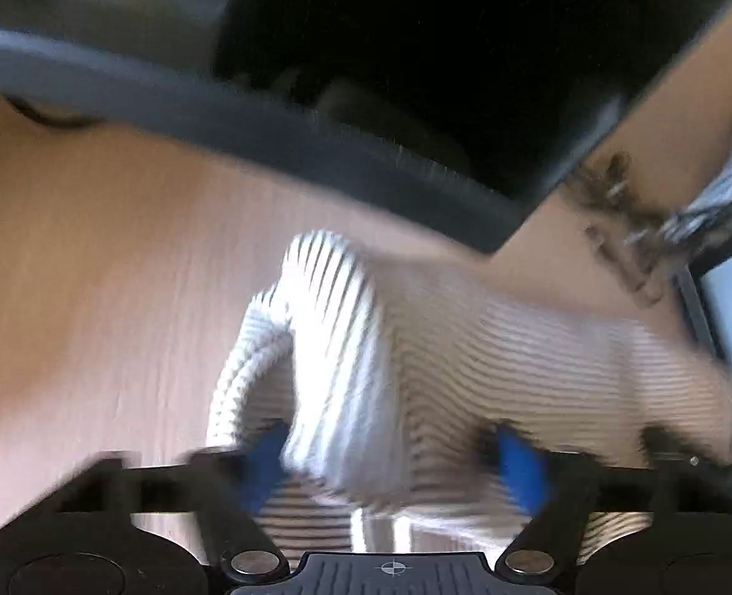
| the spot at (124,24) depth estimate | 7.7cm. |
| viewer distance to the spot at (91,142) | 18.4cm. |
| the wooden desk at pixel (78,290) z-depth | 15.7cm. |
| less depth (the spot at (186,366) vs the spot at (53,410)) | The spot at (53,410). |
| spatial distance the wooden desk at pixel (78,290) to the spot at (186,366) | 5.4cm. |
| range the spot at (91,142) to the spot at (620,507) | 24.1cm. |
